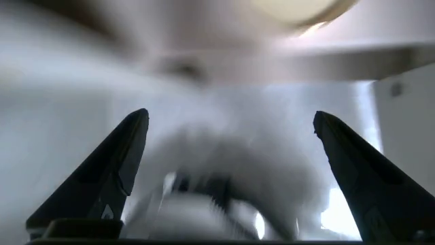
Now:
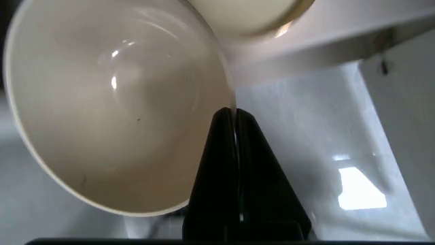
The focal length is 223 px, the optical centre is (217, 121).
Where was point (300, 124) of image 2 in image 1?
[303, 131]
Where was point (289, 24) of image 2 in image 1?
[319, 26]
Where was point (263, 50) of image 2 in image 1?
[291, 44]
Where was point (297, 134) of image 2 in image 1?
[298, 139]
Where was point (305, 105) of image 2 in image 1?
[312, 114]
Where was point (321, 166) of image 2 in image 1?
[314, 174]
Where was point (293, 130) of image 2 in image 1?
[296, 134]
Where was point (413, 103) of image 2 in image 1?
[415, 125]
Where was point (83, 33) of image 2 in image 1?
out of view
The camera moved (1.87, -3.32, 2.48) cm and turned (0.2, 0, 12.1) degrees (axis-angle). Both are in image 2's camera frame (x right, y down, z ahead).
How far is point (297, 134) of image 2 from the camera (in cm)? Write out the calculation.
In image 1: (298, 139)
Lens distortion: small
Corrected for the turn = (298, 139) rotated by (-0.2, 0, -12.1) degrees = (300, 122)
Parallax in y = 122 − 134 = -12 px
Pixels from centre = 122 − 121 = 1 px
Depth = (focal length × move down − pixels from centre × move ahead) ÷ parallax = (223 × (-3.32) − 1 × 2.48) ÷ (-12) = (-740.36 − 2.48) ÷ (-12) = -742.84 ÷ (-12) = 61.9 cm
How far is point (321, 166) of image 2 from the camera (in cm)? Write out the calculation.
In image 1: (314, 174)
Lens distortion: small
Corrected for the turn = (314, 174) rotated by (-0.2, 0, -12.1) degrees = (323, 153)
Parallax in y = 153 − 166 = -13 px
Pixels from centre = 153 − 121 = 32 px
Depth = (focal length × move down − pixels from centre × move ahead) ÷ parallax = (223 × (-3.32) − 32 × 2.48) ÷ (-13) = (-740.36 − 79.36) ÷ (-13) = -819.72 ÷ (-13) = 63.1 cm
